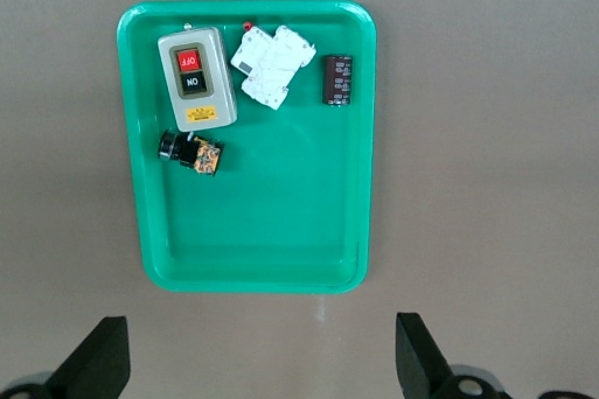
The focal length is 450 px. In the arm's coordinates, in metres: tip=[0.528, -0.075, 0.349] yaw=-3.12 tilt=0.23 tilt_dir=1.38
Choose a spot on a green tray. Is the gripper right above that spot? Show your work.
Green tray: pixel (278, 223)
Going straight down, the gripper lands at: (299, 111)
Gap right in the image ≈ -0.026 m
Gap up in the image ≈ -0.136 m
Image right, in the arm's axes = (cos(yaw), sin(yaw)) = (cos(-3.12), sin(-3.12)) = (-1.000, -0.022)
Image up, in the arm's axes = (-sin(yaw), cos(yaw)) = (0.022, -1.000)
Move = gap right * image right + gap up * image up = -0.026 * (-1.000, -0.022) + (-0.136) * (0.022, -1.000) = (0.023, 0.137) m
Goal = tip + move = (0.528, -0.075) + (0.023, 0.137) = (0.551, 0.062) m
Distance to move = sqrt(0.023^2 + 0.137^2) = 0.139 m
Lined up (within 0.02 m)? 0.139 >= 0.02, so no
